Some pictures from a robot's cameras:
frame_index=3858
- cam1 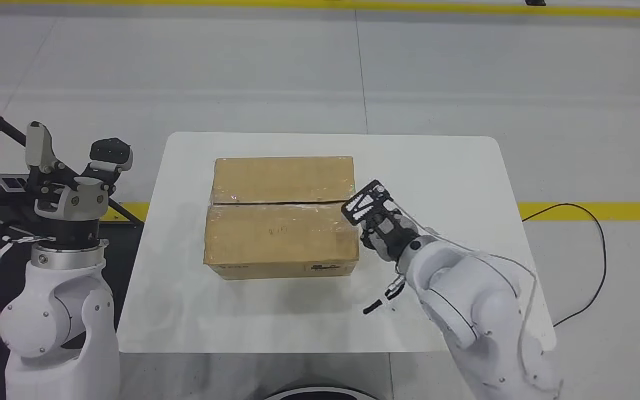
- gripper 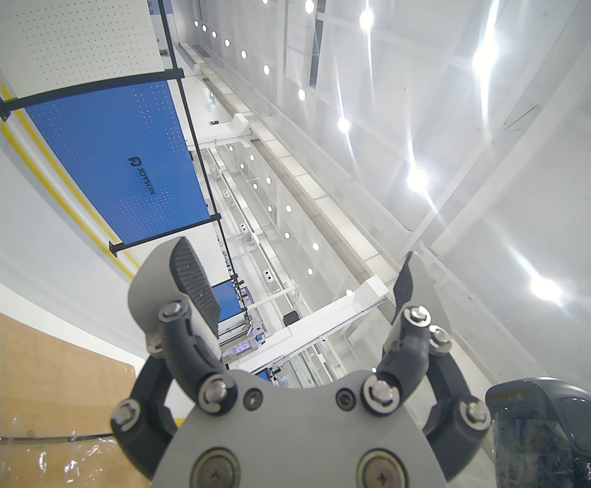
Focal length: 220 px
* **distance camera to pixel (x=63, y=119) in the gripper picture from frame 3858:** 4.5 feet
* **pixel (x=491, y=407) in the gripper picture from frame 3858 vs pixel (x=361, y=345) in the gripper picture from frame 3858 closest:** Pixel (x=491, y=407) in the gripper picture from frame 3858
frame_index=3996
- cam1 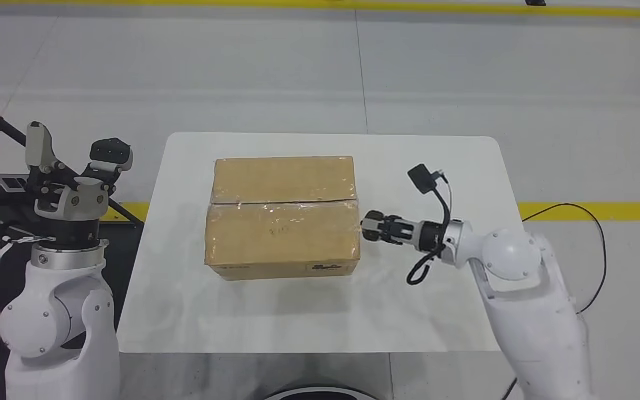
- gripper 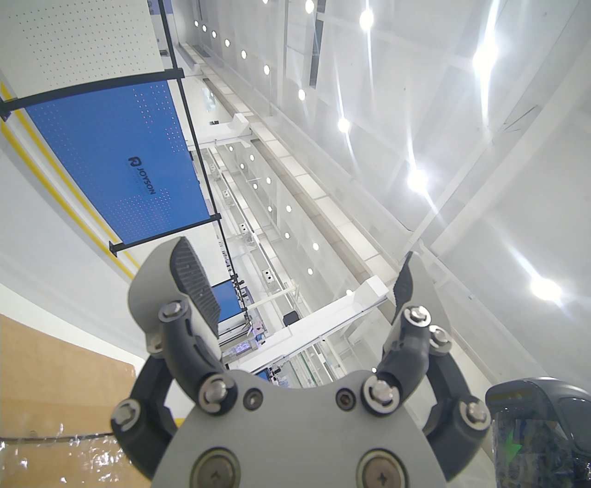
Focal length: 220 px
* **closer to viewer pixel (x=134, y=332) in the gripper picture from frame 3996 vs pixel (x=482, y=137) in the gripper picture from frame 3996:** Pixel (x=134, y=332) in the gripper picture from frame 3996
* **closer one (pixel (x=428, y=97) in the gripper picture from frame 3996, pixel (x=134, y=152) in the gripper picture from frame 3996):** Pixel (x=134, y=152) in the gripper picture from frame 3996
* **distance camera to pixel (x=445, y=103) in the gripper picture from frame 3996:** 13.2 feet
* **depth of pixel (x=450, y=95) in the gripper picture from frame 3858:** 13.0 feet
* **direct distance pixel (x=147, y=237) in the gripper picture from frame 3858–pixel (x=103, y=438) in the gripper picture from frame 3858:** 8.2 feet
